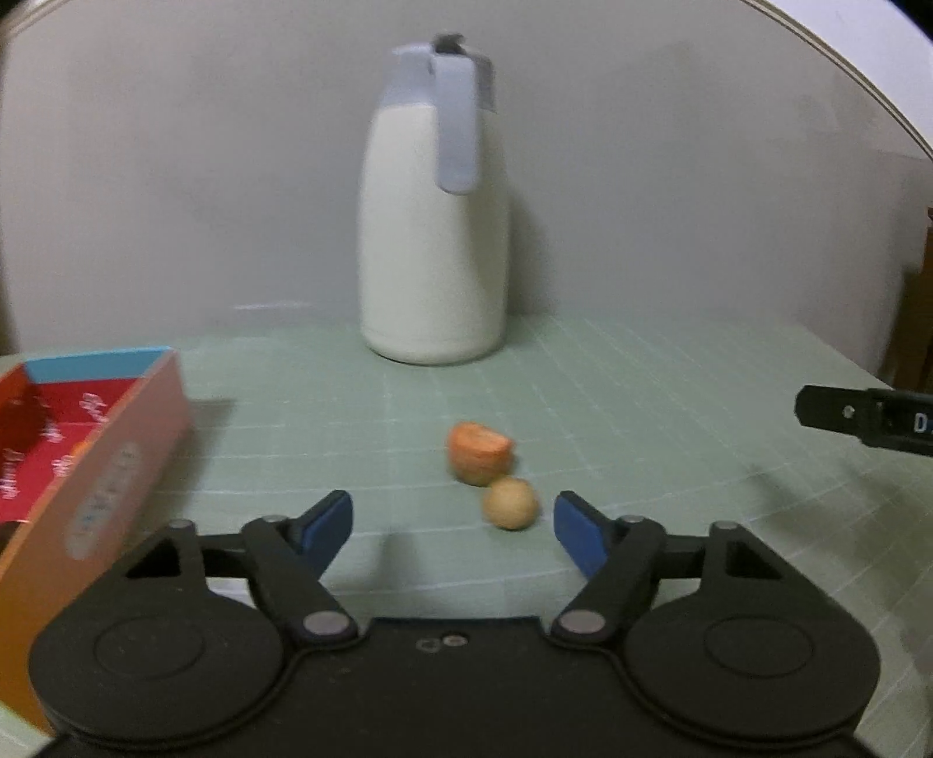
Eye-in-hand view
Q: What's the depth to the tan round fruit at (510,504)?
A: Approximately 18.3 centimetres
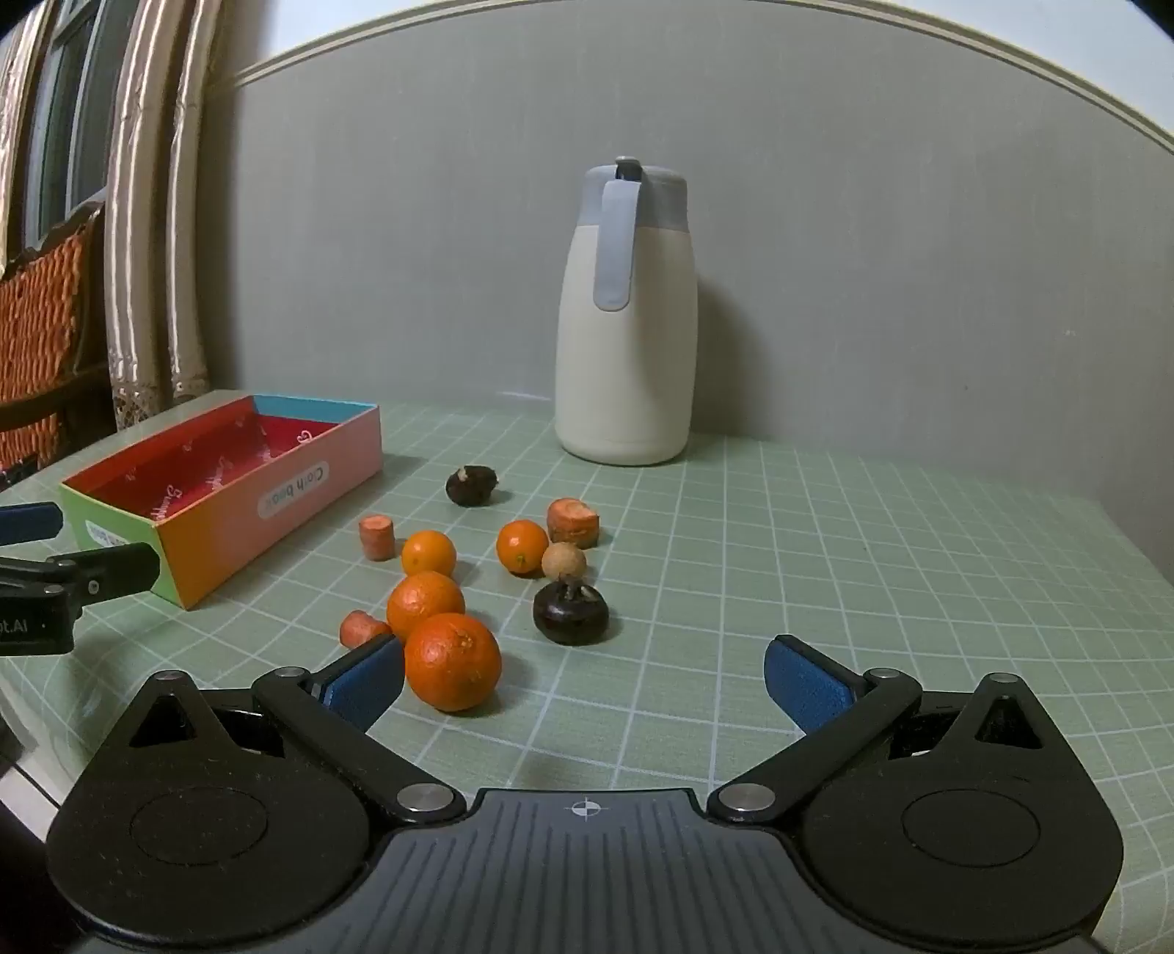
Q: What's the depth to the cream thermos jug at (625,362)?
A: Approximately 44.5 centimetres
